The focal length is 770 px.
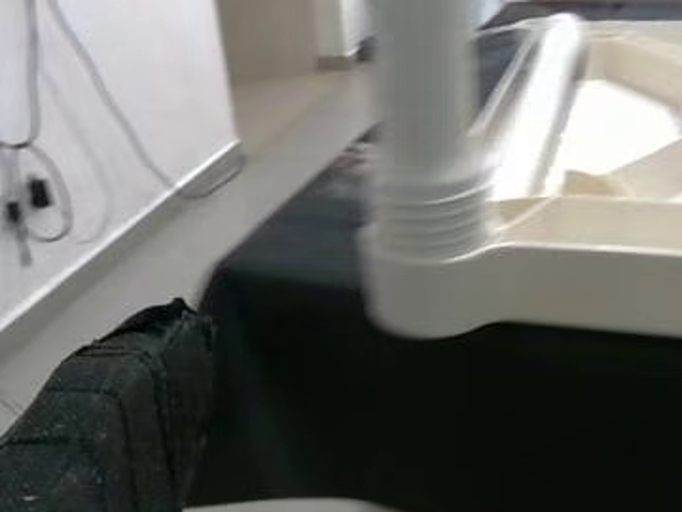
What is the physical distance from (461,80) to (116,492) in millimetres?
209

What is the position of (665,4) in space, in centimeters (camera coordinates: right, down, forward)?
(39.9, -30.8, 91.4)

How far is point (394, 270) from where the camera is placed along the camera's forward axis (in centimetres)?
29.9

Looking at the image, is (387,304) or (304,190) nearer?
(387,304)

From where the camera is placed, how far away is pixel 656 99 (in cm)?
54.9

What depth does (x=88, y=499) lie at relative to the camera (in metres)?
0.07

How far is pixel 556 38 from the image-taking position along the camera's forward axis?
2.013ft

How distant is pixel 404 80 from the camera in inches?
9.97

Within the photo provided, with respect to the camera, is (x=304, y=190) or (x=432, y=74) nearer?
(x=432, y=74)

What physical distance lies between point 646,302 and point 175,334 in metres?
0.24

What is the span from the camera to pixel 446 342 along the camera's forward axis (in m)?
0.32

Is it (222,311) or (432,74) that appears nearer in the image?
(432,74)

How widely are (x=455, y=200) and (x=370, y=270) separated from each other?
0.05 meters

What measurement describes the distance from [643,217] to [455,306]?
8.9 cm

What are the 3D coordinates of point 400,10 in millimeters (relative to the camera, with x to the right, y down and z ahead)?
(19, -76, 238)

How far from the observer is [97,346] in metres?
0.09

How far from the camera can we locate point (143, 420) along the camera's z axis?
3.23 inches

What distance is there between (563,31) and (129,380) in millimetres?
619

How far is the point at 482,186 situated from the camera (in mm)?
281

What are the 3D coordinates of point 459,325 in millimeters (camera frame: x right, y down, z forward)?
(48, 28, 310)

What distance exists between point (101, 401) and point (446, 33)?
196 mm
